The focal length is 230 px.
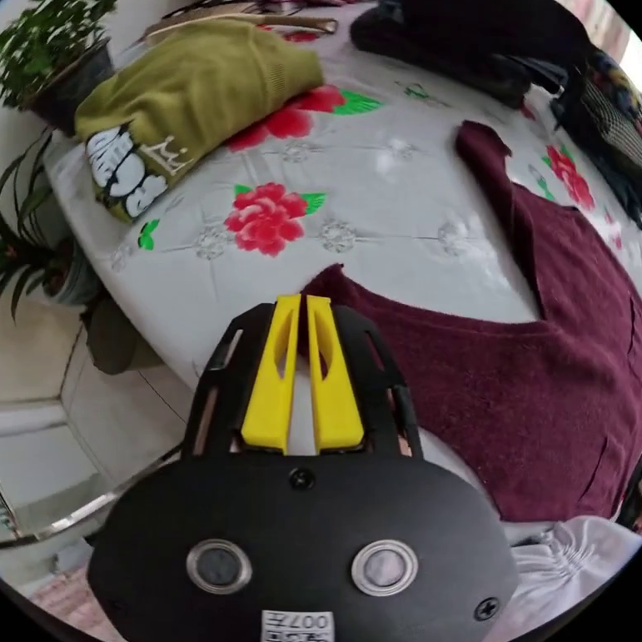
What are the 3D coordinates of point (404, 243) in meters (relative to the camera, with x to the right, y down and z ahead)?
(0.099, -0.089, 0.256)

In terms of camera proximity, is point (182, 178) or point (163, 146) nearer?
point (163, 146)

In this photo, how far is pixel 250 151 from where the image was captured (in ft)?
0.869

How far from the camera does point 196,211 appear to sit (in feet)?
0.838

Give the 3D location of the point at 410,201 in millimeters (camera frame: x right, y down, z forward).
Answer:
(115, -148, 261)

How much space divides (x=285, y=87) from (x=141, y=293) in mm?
338

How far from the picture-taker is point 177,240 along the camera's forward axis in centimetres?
25.1

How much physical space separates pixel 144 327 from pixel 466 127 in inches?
22.19

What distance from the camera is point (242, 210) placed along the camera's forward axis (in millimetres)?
257

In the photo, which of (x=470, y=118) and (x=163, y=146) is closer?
(x=163, y=146)

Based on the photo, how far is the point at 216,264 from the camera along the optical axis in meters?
0.249

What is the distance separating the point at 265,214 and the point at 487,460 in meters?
0.411

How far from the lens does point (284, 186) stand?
261 mm

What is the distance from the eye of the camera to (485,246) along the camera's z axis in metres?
0.257

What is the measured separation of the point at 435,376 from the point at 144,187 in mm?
407

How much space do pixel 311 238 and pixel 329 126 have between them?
190mm

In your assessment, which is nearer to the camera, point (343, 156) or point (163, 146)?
point (163, 146)

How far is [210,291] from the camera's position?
0.247 meters

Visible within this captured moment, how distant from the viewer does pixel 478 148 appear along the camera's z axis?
0.791 ft

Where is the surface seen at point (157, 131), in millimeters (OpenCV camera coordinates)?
(-183, -209, 166)

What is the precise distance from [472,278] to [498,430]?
193mm
